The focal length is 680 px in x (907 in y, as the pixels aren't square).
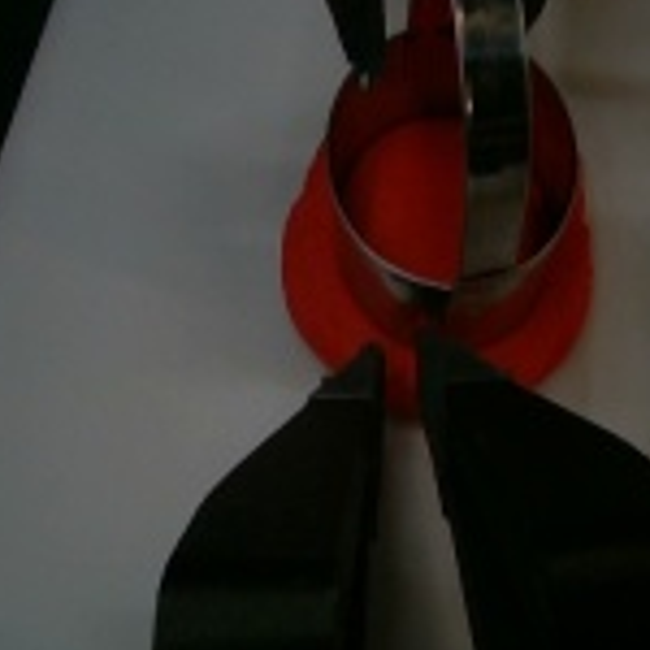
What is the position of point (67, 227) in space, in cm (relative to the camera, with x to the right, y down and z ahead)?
(-6.7, -1.9, 18.1)

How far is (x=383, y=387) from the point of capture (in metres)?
0.141

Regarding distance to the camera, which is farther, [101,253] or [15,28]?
[15,28]

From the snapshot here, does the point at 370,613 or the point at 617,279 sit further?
the point at 617,279

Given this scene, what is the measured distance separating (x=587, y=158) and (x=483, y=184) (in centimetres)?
7.9

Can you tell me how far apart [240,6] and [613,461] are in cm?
15.9

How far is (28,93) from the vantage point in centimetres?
19.8

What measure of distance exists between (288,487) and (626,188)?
0.125 metres

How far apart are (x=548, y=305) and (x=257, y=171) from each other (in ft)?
0.267

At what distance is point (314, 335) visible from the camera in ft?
0.482

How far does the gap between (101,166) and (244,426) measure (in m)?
0.071

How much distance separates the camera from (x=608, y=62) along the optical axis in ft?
0.610

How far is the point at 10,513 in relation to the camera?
15.7cm

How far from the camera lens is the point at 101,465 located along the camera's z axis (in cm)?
15.9

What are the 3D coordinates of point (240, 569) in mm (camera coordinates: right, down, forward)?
(-9, 20, 75)

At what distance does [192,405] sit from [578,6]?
141 millimetres

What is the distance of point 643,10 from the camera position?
192 mm

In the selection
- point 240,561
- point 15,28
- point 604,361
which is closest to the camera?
point 240,561

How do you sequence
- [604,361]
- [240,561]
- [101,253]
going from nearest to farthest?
[240,561] < [604,361] < [101,253]

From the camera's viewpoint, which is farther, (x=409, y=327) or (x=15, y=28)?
(x=15, y=28)

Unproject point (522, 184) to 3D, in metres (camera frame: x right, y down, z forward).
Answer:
(0.034, -0.018, 0.113)

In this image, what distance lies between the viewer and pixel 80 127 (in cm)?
19.2

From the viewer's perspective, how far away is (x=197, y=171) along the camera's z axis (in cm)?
18.4
